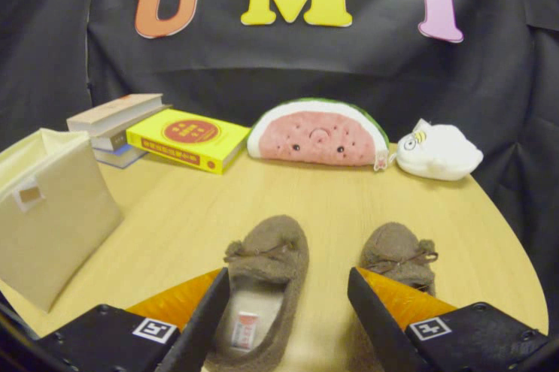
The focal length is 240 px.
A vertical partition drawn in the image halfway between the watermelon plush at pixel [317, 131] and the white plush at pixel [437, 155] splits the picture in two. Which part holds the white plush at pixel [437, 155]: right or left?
right
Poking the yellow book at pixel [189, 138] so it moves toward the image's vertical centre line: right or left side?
left
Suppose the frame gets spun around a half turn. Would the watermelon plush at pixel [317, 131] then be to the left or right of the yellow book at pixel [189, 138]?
left
